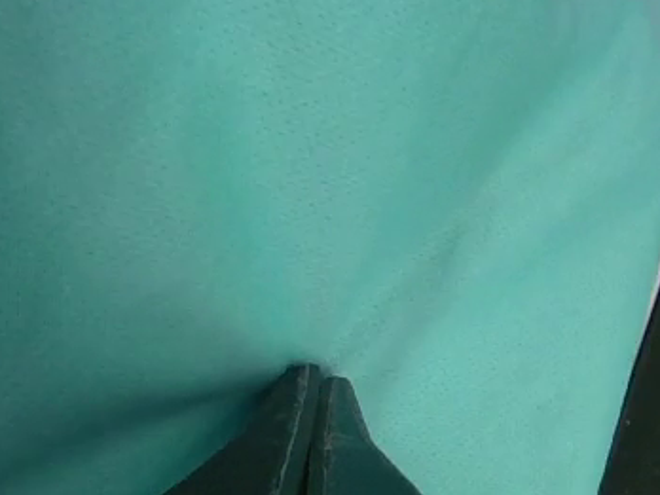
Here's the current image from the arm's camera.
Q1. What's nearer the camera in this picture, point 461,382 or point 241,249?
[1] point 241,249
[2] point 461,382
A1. 1

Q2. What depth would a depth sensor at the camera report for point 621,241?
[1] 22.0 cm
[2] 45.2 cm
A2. 1

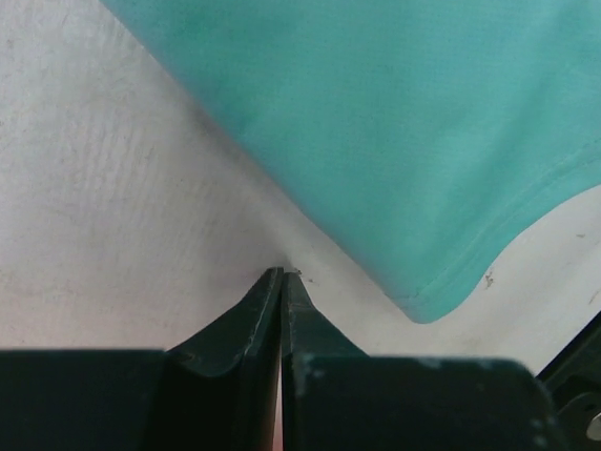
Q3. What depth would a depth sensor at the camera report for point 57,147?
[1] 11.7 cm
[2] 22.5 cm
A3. 1

